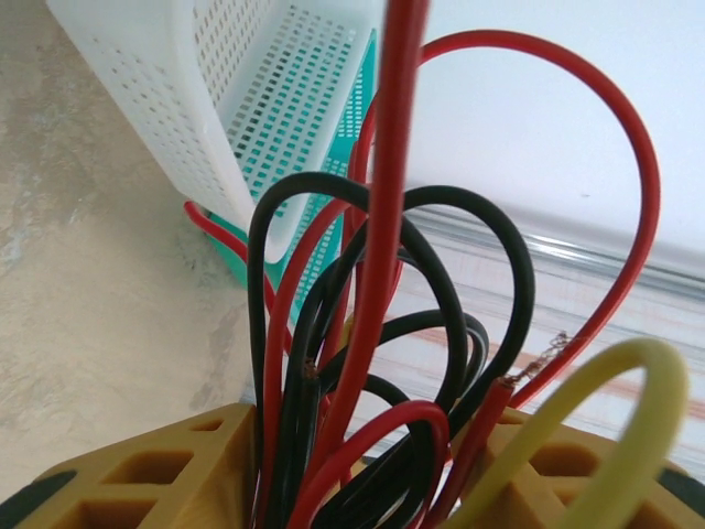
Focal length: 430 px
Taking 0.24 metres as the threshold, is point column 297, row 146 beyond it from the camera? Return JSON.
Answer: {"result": true}
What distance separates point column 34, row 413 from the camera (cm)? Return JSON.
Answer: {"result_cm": 28.5}
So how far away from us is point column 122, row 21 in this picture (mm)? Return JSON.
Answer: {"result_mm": 186}
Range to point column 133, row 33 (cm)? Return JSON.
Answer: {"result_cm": 18.7}
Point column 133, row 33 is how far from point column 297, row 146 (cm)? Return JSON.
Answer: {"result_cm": 23.8}
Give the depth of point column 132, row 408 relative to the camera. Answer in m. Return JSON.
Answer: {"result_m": 0.407}
